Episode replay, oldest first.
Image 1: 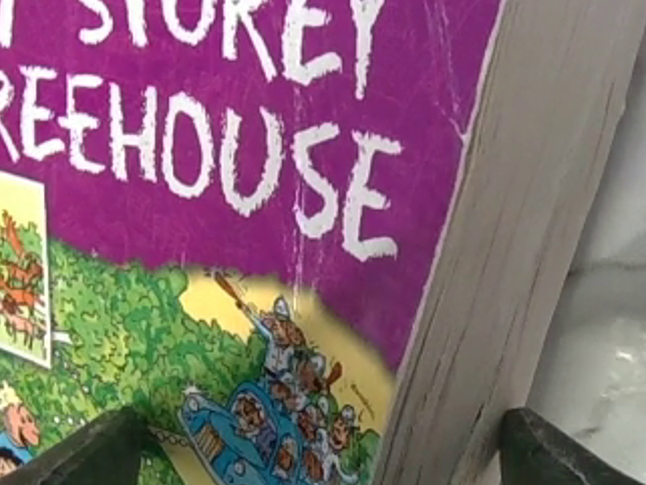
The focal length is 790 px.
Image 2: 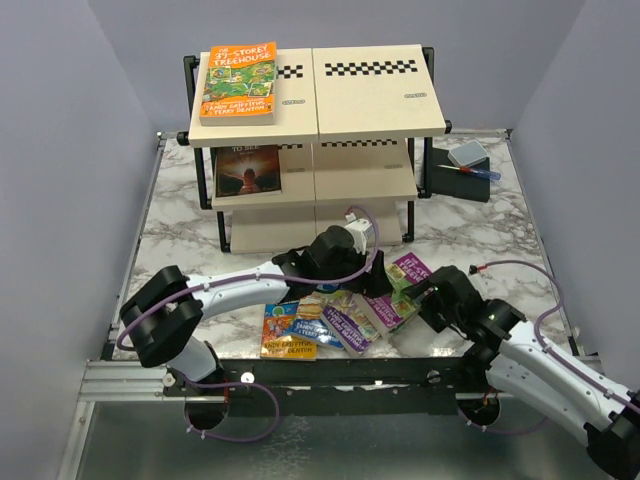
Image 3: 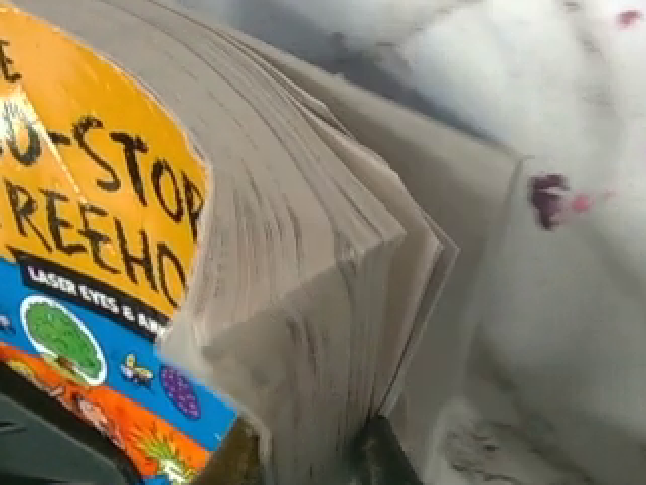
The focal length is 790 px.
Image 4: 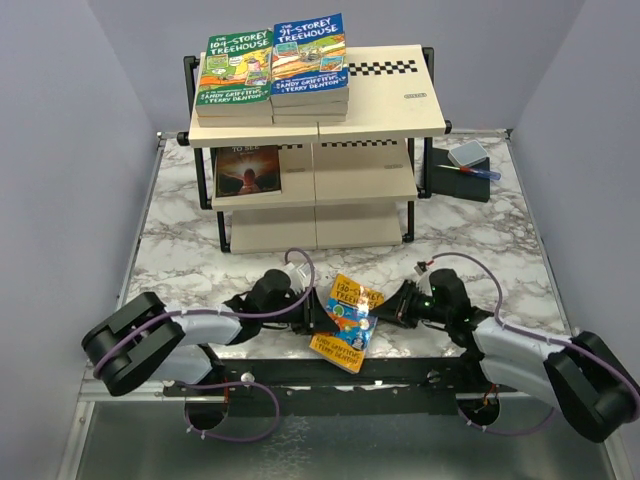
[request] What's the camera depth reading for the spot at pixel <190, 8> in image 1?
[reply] 11.8 centimetres
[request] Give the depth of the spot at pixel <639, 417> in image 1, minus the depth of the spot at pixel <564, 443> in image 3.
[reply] 3.0 centimetres
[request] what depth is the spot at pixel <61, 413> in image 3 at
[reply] 21.4 centimetres
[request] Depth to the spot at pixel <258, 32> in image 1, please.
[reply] 11.2 centimetres
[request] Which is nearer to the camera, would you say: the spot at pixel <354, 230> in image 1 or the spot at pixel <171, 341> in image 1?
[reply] the spot at pixel <354, 230> in image 1
